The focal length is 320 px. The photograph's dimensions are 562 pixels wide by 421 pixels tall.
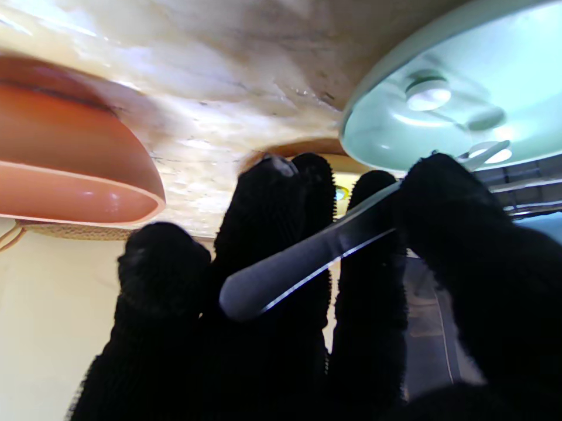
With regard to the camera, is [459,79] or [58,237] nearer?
[459,79]

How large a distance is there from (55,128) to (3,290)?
1.084 feet

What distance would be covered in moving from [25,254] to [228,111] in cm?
35.3

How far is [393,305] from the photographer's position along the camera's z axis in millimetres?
106

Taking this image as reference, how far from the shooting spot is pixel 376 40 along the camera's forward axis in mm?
98

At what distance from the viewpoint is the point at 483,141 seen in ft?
0.453

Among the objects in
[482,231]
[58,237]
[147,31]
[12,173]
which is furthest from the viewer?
[58,237]

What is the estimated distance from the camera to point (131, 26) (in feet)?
0.306

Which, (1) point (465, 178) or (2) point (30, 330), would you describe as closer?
(1) point (465, 178)

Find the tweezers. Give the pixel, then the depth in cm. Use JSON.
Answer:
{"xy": [325, 248], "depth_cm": 8.2}

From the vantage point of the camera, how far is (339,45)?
0.329 ft

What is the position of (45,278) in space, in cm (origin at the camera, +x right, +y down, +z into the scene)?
(-26.6, 7.7, 36.1)

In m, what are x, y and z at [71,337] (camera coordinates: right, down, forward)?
(-0.236, 0.144, 0.361)

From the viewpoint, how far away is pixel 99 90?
0.124 m

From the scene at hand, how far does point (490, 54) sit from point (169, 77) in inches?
4.20

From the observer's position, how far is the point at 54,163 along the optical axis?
10.0 cm

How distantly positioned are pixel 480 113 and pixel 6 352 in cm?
44.2

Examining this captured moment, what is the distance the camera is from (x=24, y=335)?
33.2 centimetres
